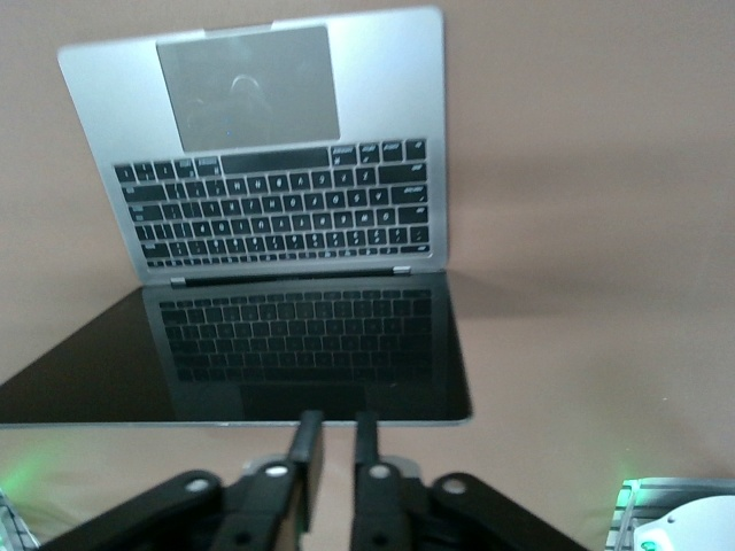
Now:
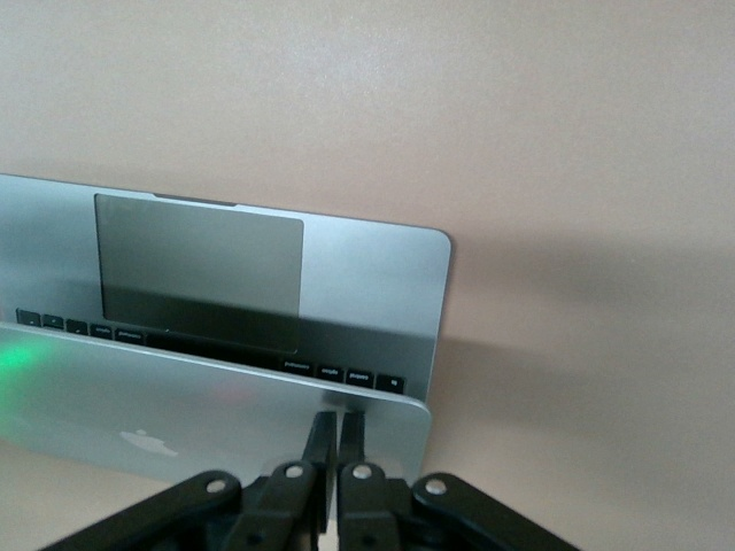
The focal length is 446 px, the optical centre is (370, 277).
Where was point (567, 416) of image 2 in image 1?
[549, 144]
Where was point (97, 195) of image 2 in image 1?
[158, 45]
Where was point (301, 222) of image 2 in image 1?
[325, 27]
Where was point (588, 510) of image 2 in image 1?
[574, 218]
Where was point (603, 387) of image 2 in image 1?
[571, 113]
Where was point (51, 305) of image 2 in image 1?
[138, 153]
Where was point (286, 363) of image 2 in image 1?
[334, 151]
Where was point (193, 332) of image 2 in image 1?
[257, 144]
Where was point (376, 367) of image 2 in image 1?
[403, 134]
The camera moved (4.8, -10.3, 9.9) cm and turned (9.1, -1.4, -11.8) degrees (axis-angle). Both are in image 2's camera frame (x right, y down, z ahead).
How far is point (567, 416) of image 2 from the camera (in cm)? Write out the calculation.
Same point in image 1: (549, 144)
Lens distortion: small
Without the rotation = (549, 144) rotated by (-9.1, 1.4, 11.8) degrees = (573, 256)
Shift in y = 256 − 416 = -160 px
Pixels from centre = 256 − 277 = -21 px
Depth = (focal length × move down − pixels from centre × move ahead) ÷ shift = (446 × (-10.3) − (-21) × 9.9) ÷ (-160) = (-4593.8 − (-207.9)) ÷ (-160) = -4385.9 ÷ (-160) = 27.4 cm
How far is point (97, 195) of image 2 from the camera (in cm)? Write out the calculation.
Same point in image 1: (158, 45)
Lens distortion: small
Without the rotation = (158, 45) rotated by (-9.1, 1.4, 11.8) degrees = (226, 97)
Shift in x = 226 − 97 = 129 px
Pixels from centre = 226 − 370 = -144 px
Depth = (focal length × move right − pixels from centre × move ahead) ÷ shift = (446 × 4.8 − (-144) × 9.9) ÷ 129 = (2140.8 − (-1425.6)) ÷ 129 = 3566.4 ÷ 129 = 27.6 cm
